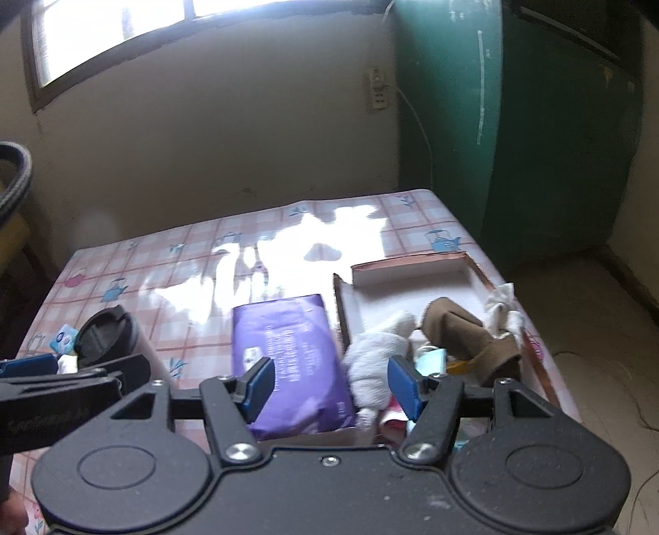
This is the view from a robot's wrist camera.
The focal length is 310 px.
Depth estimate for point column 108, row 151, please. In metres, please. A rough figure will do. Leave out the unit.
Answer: 0.79
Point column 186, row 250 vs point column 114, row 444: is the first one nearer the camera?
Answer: no
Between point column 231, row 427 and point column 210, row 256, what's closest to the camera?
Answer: point column 231, row 427
